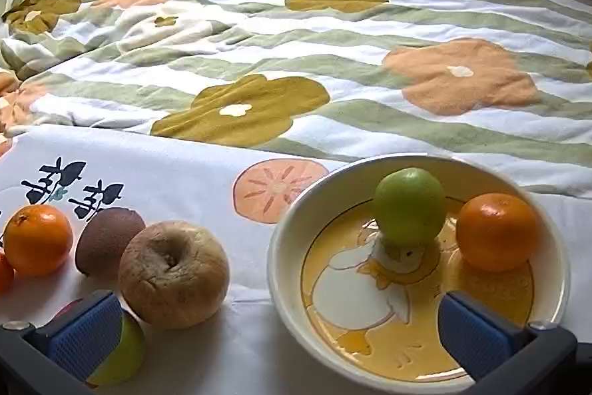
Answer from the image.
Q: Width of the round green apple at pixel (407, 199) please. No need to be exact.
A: 0.05 m.
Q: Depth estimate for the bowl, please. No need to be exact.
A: 0.37 m.
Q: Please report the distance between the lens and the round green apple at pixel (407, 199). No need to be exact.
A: 0.32 m.
